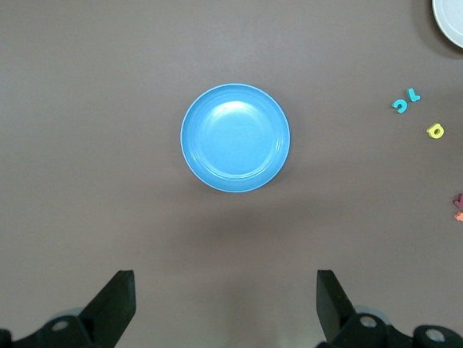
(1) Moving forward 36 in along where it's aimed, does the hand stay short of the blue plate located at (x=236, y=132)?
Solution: No
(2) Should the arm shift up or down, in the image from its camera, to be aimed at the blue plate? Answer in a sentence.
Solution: Camera frame says up.
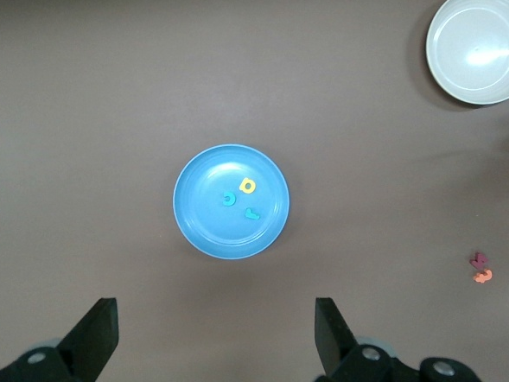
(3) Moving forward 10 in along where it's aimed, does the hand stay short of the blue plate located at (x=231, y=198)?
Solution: Yes
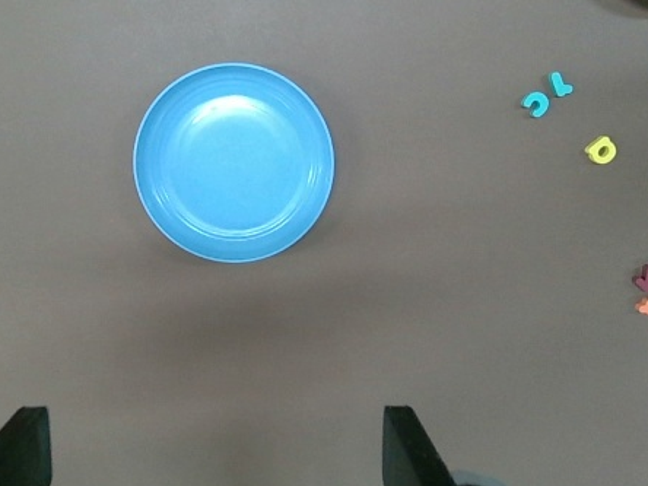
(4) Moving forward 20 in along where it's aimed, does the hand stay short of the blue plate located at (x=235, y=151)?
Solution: No
